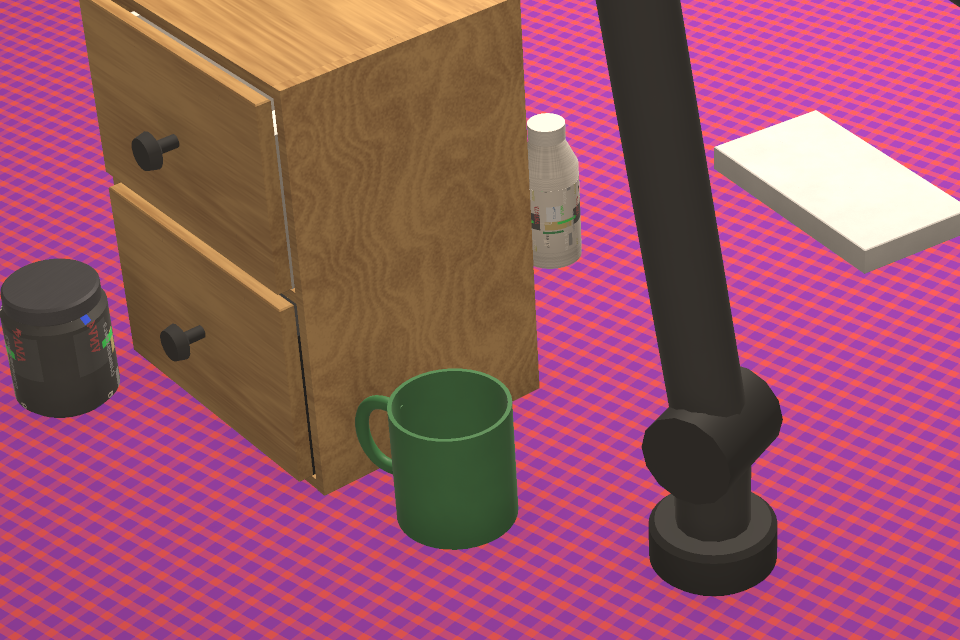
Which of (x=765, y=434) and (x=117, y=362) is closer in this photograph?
(x=765, y=434)

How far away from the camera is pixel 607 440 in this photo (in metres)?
1.830

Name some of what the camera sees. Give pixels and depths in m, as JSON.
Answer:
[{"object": "bottle", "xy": [553, 193], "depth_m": 1.988}, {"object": "box", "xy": [840, 190], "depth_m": 2.059}]

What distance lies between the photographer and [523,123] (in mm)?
1762

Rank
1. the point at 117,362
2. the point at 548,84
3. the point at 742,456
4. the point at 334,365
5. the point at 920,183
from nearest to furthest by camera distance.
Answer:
1. the point at 742,456
2. the point at 334,365
3. the point at 117,362
4. the point at 920,183
5. the point at 548,84

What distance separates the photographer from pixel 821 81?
7.421ft

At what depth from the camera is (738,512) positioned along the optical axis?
166.4cm

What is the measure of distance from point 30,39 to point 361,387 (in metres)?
0.798

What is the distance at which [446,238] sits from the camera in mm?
1762

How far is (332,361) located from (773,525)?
1.057 feet

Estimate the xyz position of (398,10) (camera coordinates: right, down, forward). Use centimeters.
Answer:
(-5.5, -20.8, 170.0)

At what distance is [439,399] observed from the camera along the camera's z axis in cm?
176.4

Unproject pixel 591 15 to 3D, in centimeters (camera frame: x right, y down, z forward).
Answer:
(10.6, -28.9, 239.4)

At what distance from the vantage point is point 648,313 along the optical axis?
6.447ft

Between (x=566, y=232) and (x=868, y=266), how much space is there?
9.45 inches

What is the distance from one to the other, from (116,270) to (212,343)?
10.56 inches

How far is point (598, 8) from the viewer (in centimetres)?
150.4

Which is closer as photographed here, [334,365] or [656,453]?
[656,453]
